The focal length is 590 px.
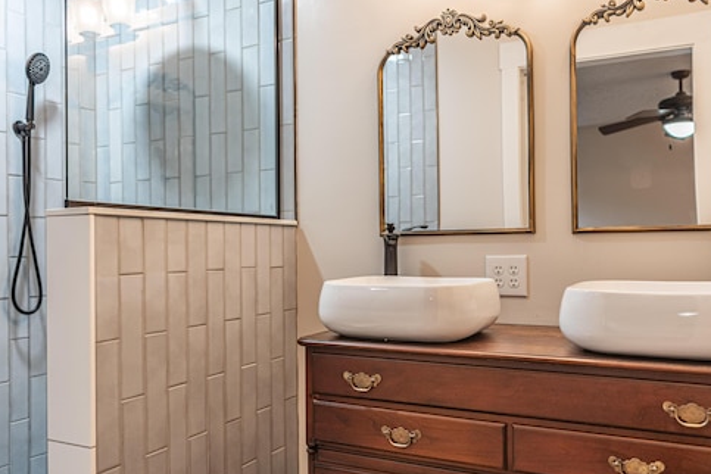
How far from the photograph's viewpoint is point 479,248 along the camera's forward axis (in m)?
1.82

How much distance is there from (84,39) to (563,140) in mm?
1318

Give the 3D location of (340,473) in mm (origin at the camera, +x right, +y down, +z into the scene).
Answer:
(-38, 619, 1553)

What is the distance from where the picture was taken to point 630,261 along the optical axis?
162 centimetres

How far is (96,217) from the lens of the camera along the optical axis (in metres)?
1.37

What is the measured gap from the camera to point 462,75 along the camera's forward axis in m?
1.84

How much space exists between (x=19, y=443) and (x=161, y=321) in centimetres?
129

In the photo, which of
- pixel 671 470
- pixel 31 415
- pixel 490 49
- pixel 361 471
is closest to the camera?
pixel 671 470

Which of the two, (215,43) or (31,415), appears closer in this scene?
(215,43)

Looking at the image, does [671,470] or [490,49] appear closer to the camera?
[671,470]

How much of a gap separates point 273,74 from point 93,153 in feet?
2.66

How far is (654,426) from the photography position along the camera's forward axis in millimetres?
1211

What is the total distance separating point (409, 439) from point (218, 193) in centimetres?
95

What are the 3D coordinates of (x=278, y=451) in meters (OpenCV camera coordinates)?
(-0.26, 0.72, 2.00)

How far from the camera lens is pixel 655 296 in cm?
121

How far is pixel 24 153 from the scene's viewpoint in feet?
7.78

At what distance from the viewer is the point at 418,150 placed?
191 cm

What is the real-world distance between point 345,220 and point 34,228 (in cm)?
130

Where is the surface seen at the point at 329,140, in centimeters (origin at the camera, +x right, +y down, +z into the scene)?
(-9, -34, 209)

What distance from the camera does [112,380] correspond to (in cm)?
141

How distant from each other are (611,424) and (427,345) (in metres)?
0.46

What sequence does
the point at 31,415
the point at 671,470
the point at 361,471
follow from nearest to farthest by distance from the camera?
the point at 671,470 < the point at 361,471 < the point at 31,415

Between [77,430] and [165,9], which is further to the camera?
[165,9]
